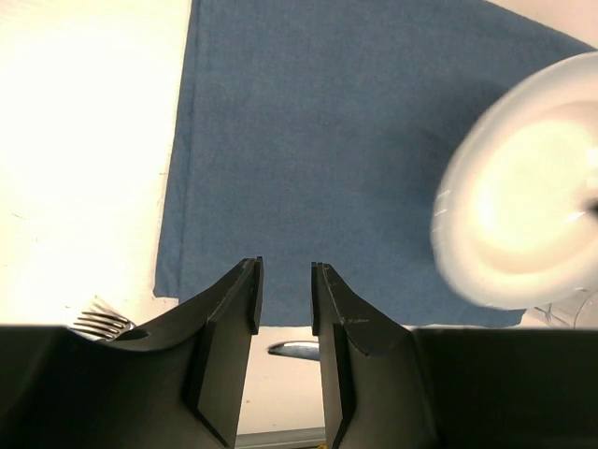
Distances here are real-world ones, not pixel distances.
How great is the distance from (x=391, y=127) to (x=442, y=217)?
0.523 feet

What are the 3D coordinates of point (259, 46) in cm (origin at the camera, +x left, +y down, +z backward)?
(3.6, -16.6, -33.4)

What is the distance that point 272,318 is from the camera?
1.327 ft

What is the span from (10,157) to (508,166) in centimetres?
41.0

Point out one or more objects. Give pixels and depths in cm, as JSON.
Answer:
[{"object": "placemat", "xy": [327, 140], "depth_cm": 37.5}, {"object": "blurred plate", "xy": [523, 207], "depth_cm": 32.0}, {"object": "fork", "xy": [98, 323], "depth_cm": 35.5}]

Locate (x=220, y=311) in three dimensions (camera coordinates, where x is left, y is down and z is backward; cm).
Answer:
(2.0, 2.1, -9.3)

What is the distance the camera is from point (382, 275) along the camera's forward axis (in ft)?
1.419

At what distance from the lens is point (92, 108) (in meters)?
0.311

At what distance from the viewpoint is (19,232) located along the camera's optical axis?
318mm

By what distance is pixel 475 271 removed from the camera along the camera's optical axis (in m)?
0.301

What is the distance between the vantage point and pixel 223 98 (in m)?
0.337

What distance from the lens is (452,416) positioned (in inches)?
1.16

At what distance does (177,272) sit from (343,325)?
1.019 feet

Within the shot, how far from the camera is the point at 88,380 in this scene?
4.2 centimetres

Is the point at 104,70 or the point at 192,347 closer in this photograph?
the point at 192,347

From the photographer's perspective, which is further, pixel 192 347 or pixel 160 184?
pixel 160 184

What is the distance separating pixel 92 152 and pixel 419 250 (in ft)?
1.182
